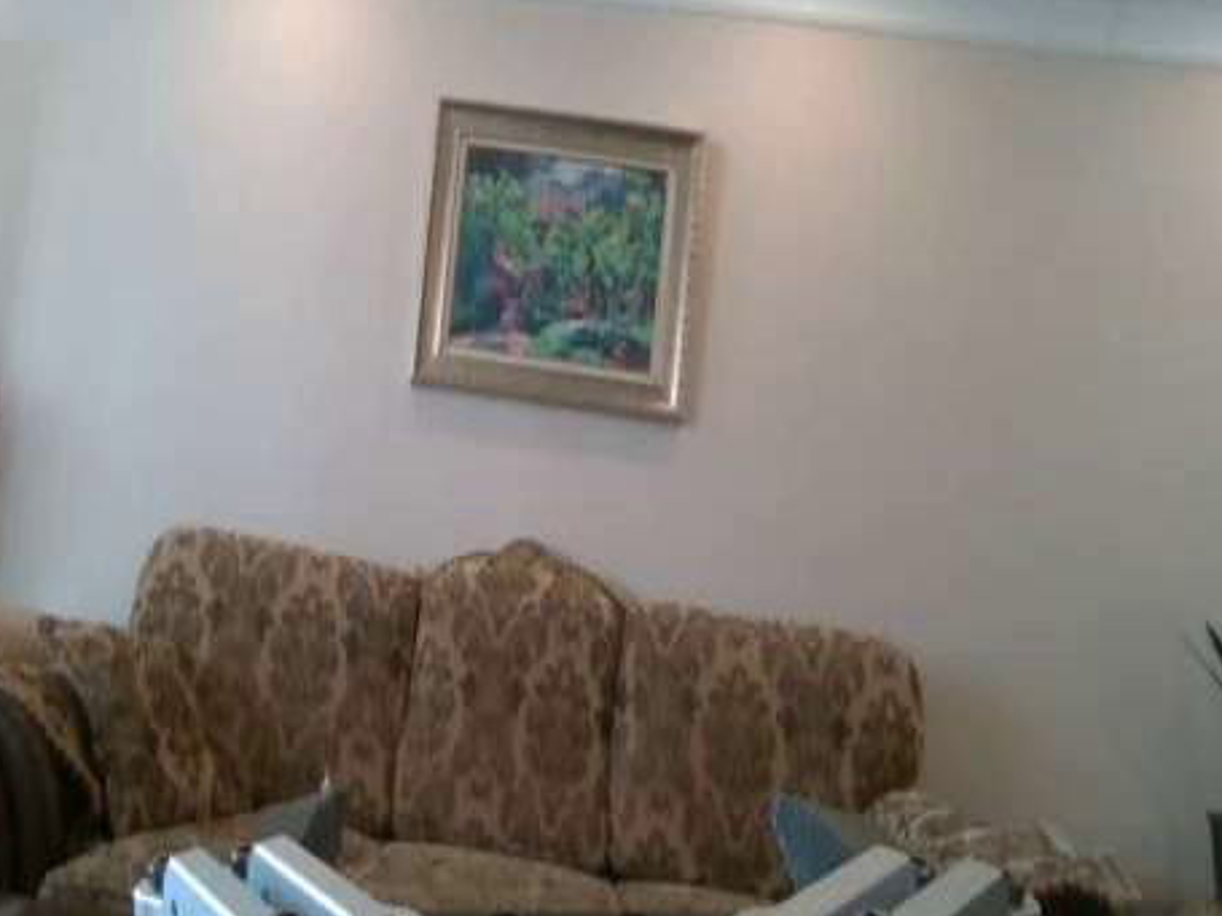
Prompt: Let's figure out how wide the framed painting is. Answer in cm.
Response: The span of the framed painting from edge to edge is 78 centimeters.

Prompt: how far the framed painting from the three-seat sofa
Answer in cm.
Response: The framed painting and the three-seat sofa sit about 103 centimeters from each other.

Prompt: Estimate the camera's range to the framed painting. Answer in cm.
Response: The framed painting appears at a camera distance of 259 centimeters.

